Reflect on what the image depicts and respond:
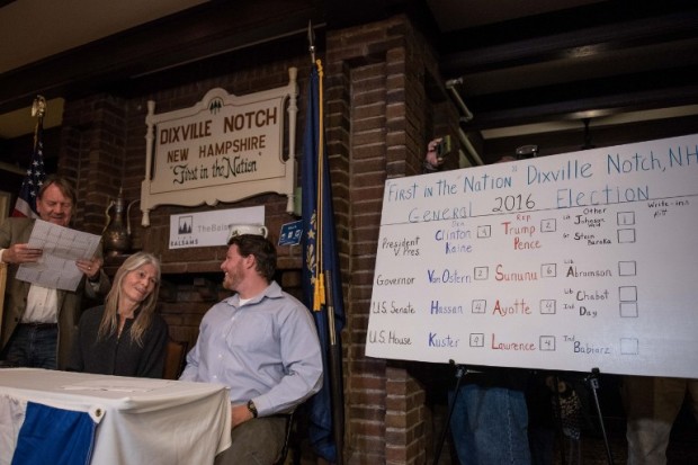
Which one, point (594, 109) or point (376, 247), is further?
point (594, 109)

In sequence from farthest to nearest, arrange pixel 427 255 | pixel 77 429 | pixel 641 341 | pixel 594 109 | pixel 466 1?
pixel 594 109
pixel 466 1
pixel 427 255
pixel 641 341
pixel 77 429

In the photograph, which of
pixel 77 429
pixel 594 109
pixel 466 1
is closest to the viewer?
pixel 77 429

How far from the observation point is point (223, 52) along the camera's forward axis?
10.2 ft

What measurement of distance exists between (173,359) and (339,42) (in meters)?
1.89

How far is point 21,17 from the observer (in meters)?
3.02

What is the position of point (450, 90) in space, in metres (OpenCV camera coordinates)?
(0.68, -0.95, 3.32)

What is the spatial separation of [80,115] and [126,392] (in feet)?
9.53

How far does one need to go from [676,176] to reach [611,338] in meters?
0.66

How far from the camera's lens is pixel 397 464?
229 cm

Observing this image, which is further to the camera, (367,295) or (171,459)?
(367,295)

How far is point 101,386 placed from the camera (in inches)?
55.4

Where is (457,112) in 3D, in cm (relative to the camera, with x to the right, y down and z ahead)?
(78, -86, 354)

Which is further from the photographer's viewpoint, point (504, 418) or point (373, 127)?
point (373, 127)

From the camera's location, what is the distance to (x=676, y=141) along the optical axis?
6.22 ft

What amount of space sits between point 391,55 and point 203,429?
2.00m

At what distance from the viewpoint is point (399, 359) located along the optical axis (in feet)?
7.39

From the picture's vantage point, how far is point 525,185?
2.14m

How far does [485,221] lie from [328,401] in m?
1.05

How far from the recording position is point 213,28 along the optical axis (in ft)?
9.36

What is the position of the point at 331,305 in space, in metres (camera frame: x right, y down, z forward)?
(-0.08, 0.34, 2.28)

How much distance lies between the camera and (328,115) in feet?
8.77

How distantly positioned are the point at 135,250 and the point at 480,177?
2.31m
